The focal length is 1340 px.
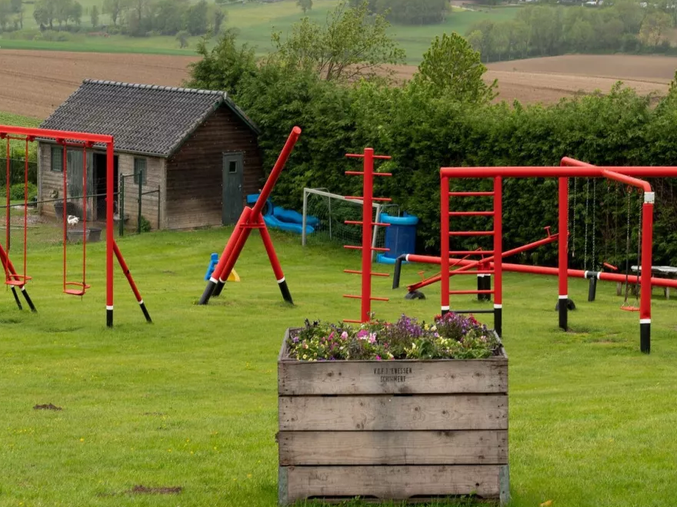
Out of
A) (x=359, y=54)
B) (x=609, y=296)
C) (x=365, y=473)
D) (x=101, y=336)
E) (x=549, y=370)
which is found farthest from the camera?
(x=359, y=54)

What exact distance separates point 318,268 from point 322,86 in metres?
7.29

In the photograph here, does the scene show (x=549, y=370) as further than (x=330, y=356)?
Yes

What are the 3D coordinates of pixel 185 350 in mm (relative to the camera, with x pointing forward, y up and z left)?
(19507, -1409, 2214)

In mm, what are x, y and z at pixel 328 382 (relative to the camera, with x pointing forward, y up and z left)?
(8778, -840, 67)

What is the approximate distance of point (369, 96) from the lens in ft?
116

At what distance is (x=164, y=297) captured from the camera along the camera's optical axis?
25.0m

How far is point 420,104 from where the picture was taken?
33091mm

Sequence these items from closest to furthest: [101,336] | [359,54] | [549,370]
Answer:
[549,370]
[101,336]
[359,54]

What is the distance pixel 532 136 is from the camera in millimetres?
31220

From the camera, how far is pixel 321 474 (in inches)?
352

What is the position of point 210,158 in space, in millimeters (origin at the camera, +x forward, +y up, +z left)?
(35723, 2537, 3419)

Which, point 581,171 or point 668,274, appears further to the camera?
point 668,274

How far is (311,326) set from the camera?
374 inches

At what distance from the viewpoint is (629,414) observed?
43.1 feet

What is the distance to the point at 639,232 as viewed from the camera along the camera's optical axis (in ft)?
94.7

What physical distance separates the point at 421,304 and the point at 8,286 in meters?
7.68

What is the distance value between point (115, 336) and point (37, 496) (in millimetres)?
11104

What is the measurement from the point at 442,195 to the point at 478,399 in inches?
423

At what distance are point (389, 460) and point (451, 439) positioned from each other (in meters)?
0.43

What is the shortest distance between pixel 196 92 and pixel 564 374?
2062 centimetres

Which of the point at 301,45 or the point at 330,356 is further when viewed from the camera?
the point at 301,45

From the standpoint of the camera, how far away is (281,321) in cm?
2211
